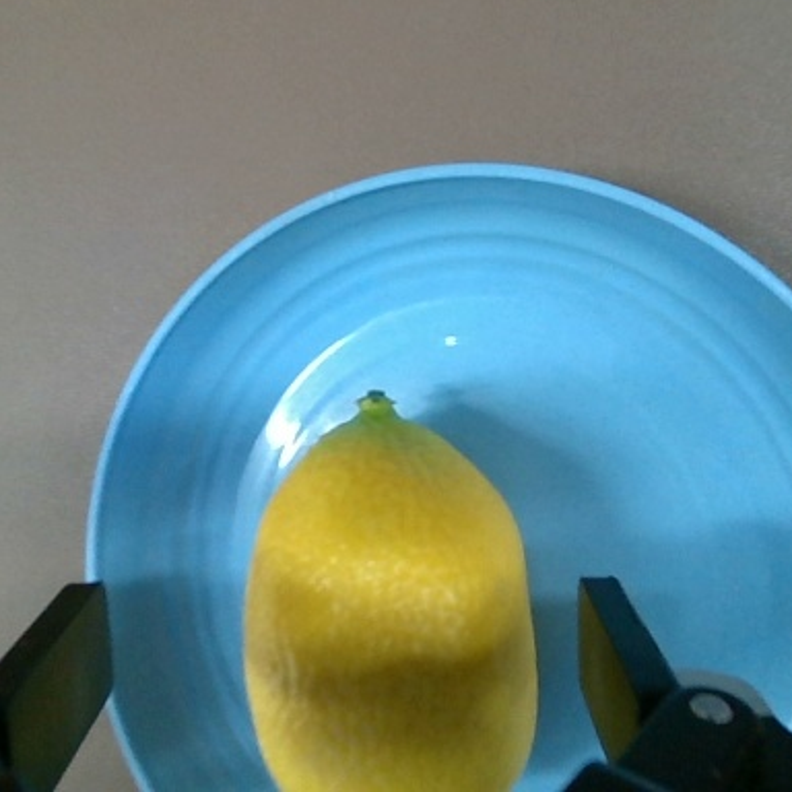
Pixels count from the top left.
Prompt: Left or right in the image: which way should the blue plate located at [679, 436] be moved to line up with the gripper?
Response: left

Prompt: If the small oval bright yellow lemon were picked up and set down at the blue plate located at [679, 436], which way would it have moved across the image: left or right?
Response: right

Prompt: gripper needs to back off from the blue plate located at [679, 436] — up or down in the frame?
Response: down

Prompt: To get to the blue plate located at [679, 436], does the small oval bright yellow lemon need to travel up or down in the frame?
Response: up

